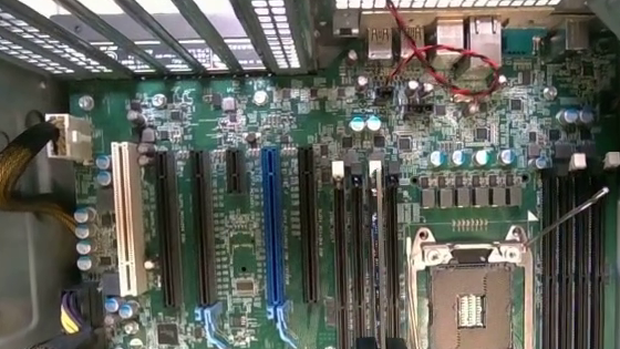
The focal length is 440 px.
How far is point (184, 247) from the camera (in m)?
0.256
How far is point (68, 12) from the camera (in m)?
0.166
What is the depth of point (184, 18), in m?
0.175
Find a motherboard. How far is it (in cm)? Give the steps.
Position in the image: (270, 222)
Opposite edges: (78, 258), (614, 206)
Size in pixels = √((614 - 78)² + (258 - 206)²) = 539 px
Real size ≈ 31.7 cm
Distance = focal length · real size / size in pixels = 440 · 31.7 / 539 = 25.9 cm
